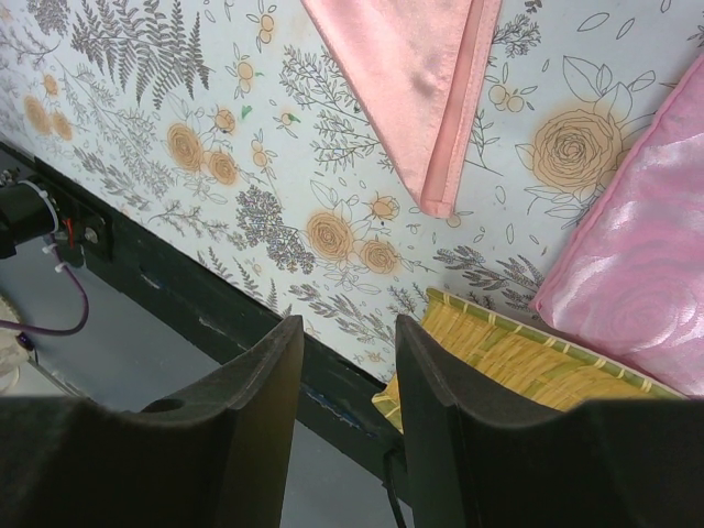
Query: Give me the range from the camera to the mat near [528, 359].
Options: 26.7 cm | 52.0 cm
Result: 26.7 cm
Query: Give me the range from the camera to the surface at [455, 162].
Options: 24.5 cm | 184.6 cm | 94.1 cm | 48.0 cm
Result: 24.5 cm
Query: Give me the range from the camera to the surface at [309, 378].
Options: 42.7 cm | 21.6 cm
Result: 42.7 cm
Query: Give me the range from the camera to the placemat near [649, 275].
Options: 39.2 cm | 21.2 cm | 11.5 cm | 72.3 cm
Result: 21.2 cm
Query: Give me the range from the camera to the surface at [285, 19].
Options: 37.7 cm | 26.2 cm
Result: 26.2 cm
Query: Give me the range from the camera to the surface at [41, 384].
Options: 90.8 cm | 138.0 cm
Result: 90.8 cm
